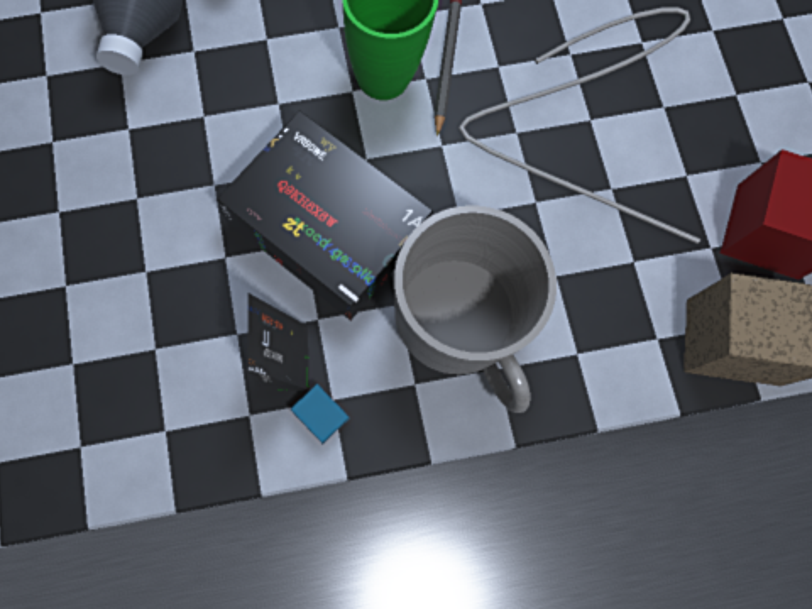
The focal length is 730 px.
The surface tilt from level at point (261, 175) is 0°.
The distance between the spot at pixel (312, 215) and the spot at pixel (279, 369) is 108 millimetres.
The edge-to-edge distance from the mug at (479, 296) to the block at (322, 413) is 61 millimetres.
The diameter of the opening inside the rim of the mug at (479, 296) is 87 millimetres.
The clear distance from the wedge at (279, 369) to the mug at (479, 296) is 61 millimetres.
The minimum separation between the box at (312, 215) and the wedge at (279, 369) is 22 millimetres.
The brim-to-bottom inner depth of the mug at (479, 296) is 78 millimetres.
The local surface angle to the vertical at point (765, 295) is 90°.
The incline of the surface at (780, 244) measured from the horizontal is 90°.
